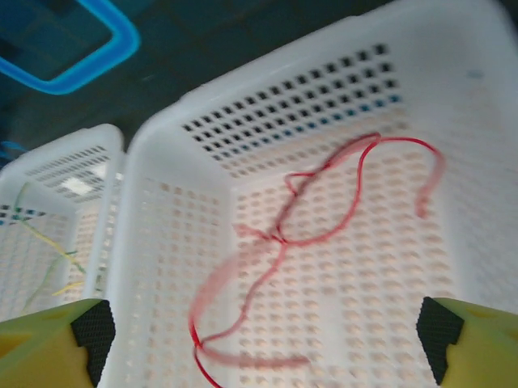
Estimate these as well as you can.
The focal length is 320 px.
Would you say the basket near <423, 70> is left or right of the gripper?
Answer: Right!
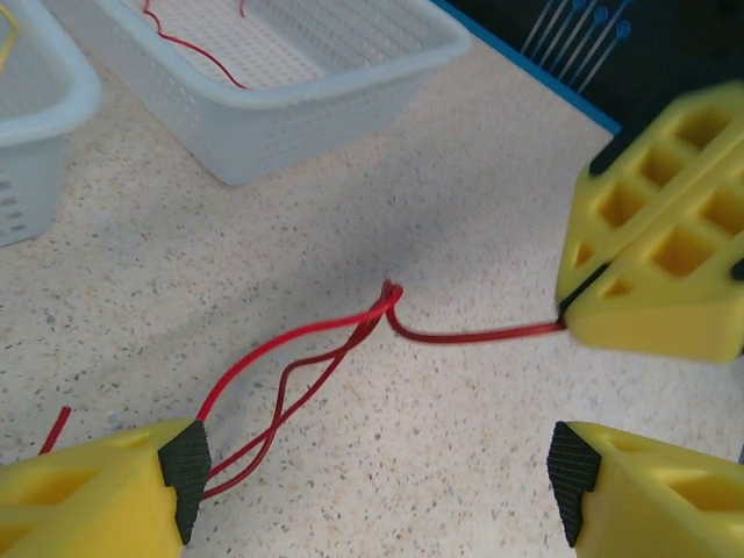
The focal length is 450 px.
Would you say the basket near <352, 72> is left or right of the gripper?
Answer: Left!
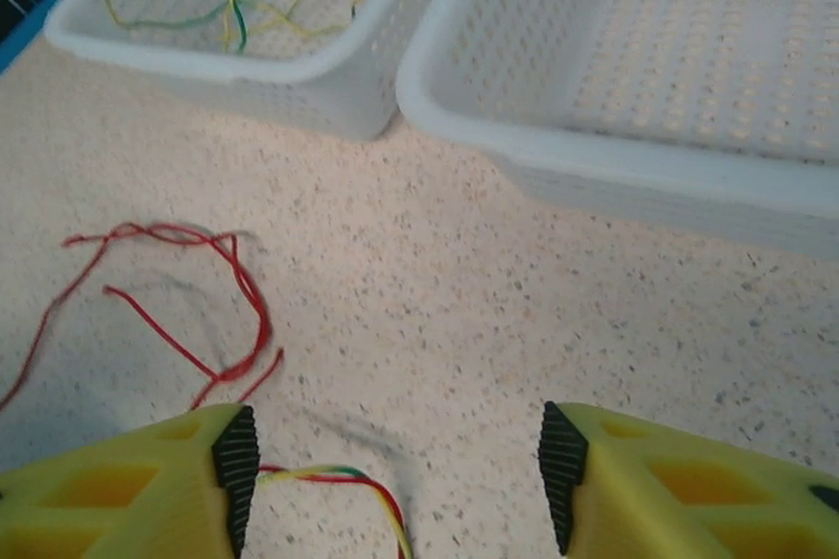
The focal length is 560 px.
Would you say the basket near <627, 37> is left or right of the gripper?
Answer: Right!
